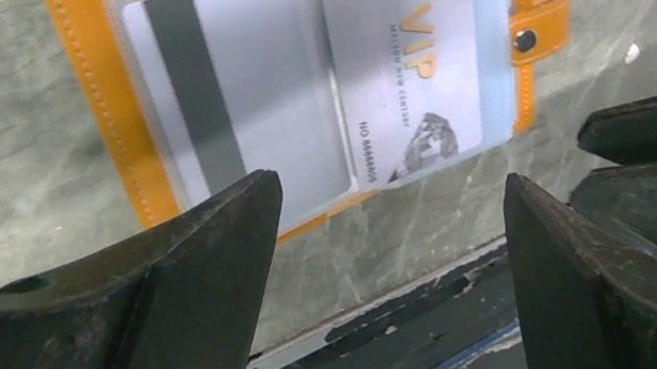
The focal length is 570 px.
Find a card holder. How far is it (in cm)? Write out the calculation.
Position in the image: (351, 53)
Edge pixels: (100, 123), (569, 17)
Apparent size = sqrt((569 - 100)^2 + (123 - 17)^2) = 481 px
Actual size: about 16.7 cm
Depth = focal length * actual size / apparent size = 570 * 16.7 / 481 = 19.8 cm
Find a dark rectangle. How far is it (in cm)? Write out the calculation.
Position in the image: (173, 13)
Edge pixels: (177, 98), (218, 84)
Apparent size = sqrt((218 - 177)^2 + (98 - 84)^2) = 43 px
Actual size: about 1.2 cm
Depth = focal length * actual size / apparent size = 570 * 1.2 / 43 = 15.9 cm
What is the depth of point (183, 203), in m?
0.174
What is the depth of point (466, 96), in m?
0.215
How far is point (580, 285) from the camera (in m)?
0.085
